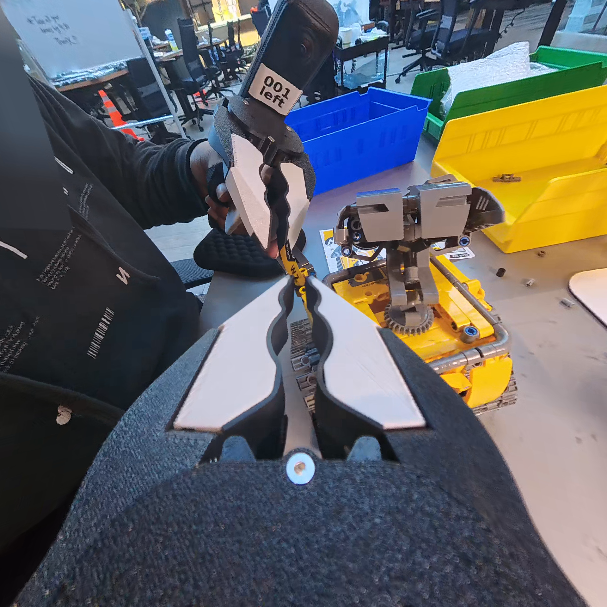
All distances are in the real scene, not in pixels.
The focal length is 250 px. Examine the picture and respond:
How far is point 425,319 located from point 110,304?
264mm

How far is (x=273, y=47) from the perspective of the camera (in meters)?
0.189

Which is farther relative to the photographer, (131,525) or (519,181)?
(519,181)

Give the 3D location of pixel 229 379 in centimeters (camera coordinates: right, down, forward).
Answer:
(-2.2, 2.2, 7.5)

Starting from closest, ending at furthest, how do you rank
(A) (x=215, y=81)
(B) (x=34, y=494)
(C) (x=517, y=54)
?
(B) (x=34, y=494) → (C) (x=517, y=54) → (A) (x=215, y=81)

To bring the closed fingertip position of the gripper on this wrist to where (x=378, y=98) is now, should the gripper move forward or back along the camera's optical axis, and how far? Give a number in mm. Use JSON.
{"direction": "forward", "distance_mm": 429}

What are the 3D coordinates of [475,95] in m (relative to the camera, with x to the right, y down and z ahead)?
(0.312, -0.378, 0.463)

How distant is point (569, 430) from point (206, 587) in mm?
280

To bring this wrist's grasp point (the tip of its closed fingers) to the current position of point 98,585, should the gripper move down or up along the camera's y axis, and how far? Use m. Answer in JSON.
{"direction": "down", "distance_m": 0.056}

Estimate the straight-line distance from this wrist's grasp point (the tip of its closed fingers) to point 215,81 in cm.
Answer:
639.2

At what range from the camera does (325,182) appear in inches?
19.67

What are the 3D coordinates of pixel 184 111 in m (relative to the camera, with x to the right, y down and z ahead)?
(-1.795, -2.894, 3.831)

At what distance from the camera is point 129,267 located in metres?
0.263

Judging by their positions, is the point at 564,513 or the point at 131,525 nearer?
the point at 131,525

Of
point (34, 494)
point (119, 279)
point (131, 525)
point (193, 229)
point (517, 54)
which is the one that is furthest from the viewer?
point (193, 229)

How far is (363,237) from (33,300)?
230mm

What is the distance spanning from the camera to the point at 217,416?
0.065 m

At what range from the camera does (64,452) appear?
173 millimetres

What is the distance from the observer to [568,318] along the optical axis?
0.258 metres

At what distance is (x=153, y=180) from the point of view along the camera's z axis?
343 mm

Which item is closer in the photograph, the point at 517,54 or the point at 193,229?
the point at 517,54

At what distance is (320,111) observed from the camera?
1.914ft

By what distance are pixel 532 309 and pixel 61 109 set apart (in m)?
0.572

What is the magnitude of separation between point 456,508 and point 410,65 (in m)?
5.095

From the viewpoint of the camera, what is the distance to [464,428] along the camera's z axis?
63 millimetres

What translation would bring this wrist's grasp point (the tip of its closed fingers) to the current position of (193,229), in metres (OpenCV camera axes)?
(-0.838, -0.547, 1.784)
